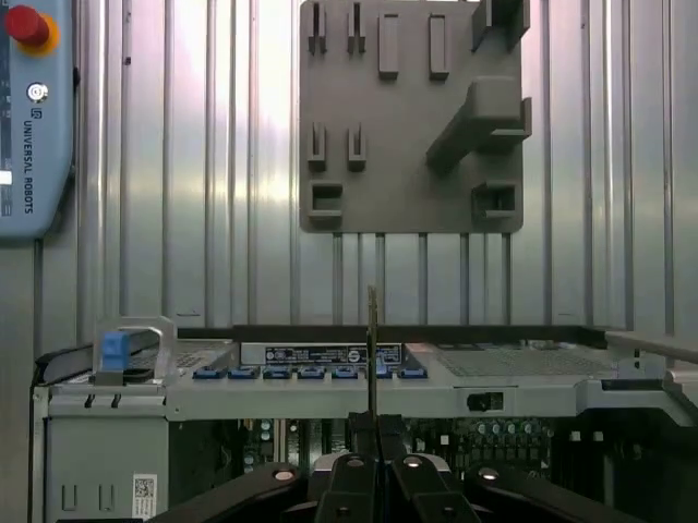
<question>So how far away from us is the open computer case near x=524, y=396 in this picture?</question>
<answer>23.3 centimeters.</answer>
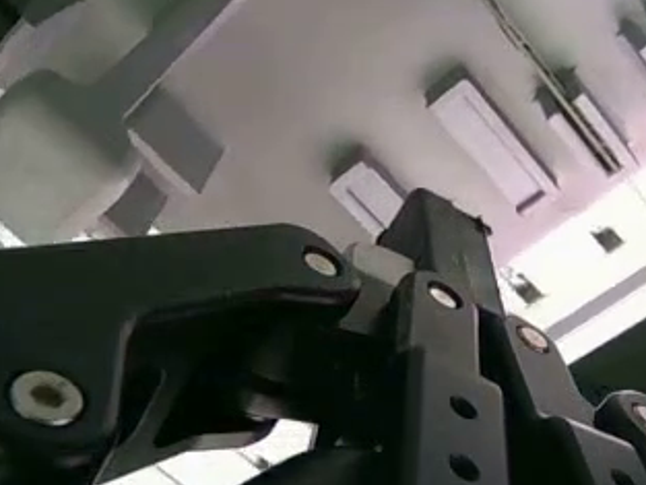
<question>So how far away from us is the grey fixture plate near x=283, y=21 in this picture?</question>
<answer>28.8 centimeters.</answer>
